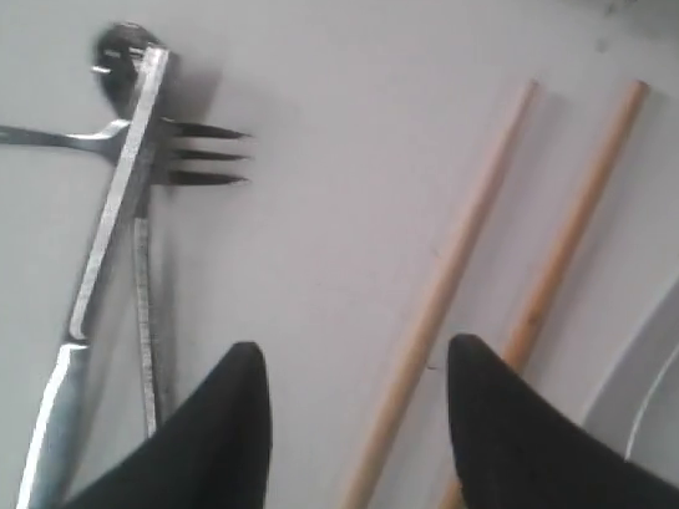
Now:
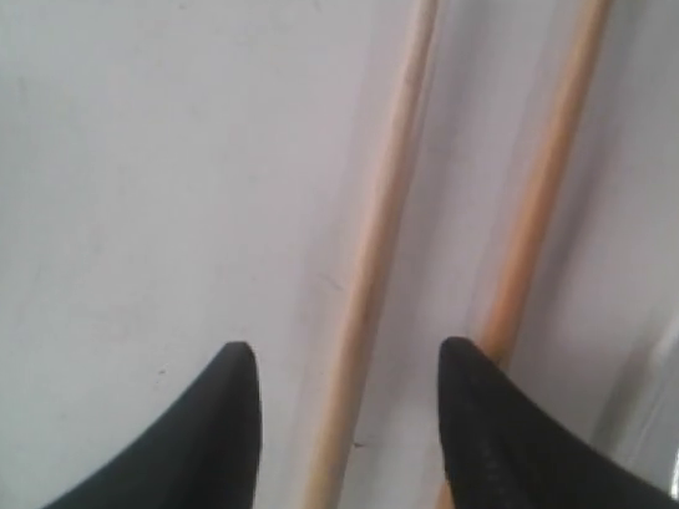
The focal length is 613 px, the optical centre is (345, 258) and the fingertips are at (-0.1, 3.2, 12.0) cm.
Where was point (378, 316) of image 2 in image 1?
[457, 283]
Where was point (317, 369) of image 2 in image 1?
[411, 313]
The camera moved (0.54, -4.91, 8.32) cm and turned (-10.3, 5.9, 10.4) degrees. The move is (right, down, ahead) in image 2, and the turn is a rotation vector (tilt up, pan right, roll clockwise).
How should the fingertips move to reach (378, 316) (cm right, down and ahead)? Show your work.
Same point in image 1: (457, 283)
Lens distortion: small
Corrected for the turn = (457, 283) rotated by (10.3, -5.9, -10.4) degrees = (386, 158)
Parallax in y = 158 - 316 = -158 px
Pixels from centre = 158 - 258 = -100 px
Depth = (focal length × move down - pixels from centre × move ahead) / parallax = (613 × (-4.91) - (-100) × 8.32) / (-158) = (-3009.83 - (-832)) / (-158) = -2177.83 / (-158) = 13.8 cm
Right of the camera = (x - centre x) × depth / focal length = (378 - 345) × 13.8 / 613 = 0.7 cm
Down from the camera = (y - centre y) × depth / focal length = (316 - 258) × 13.8 / 613 = 1.3 cm
Offset = (right, down, depth) - fingertips = (0.7, 1.3, 13.8) - (-0.1, 3.2, 12.0) = (0.8, -1.9, 1.8) cm
Between the fingers? no
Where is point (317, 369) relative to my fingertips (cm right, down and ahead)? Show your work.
Same point in image 1: (411, 313)
Lens distortion: small
Corrected for the turn = (411, 313) rotated by (10.3, -5.9, -10.4) degrees = (347, 196)
Parallax in y = 196 - 369 = -173 px
Pixels from centre = 196 - 258 = -62 px
Depth = (focal length × move down - pixels from centre × move ahead) / parallax = (613 × (-4.91) - (-62) × 8.32) / (-173) = (-3009.83 - (-515.84)) / (-173) = -2493.99 / (-173) = 14.4 cm
Right of the camera = (x - centre x) × depth / focal length = (317 - 345) × 14.4 / 613 = -0.7 cm
Down from the camera = (y - centre y) × depth / focal length = (369 - 258) × 14.4 / 613 = 2.6 cm
Offset = (right, down, depth) - fingertips = (-0.7, 2.6, 14.4) - (-0.1, 3.2, 12.0) = (-0.6, -0.6, 2.4) cm
Between the fingers? no
